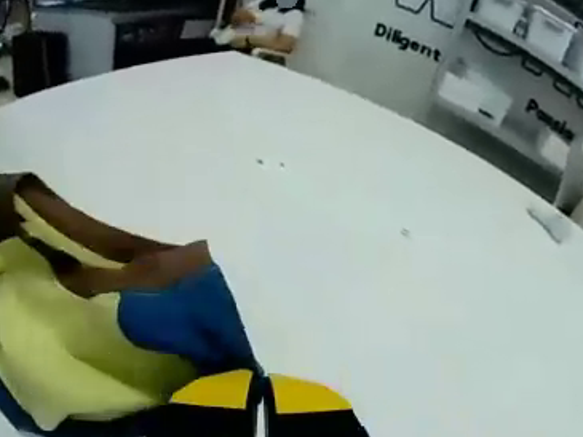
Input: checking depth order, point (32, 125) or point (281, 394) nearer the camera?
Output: point (281, 394)
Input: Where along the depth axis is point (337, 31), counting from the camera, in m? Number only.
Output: 2.310
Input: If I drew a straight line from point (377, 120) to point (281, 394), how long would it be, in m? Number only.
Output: 0.820
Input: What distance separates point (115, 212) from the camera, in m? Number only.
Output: 0.325
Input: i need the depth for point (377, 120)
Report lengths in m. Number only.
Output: 0.817
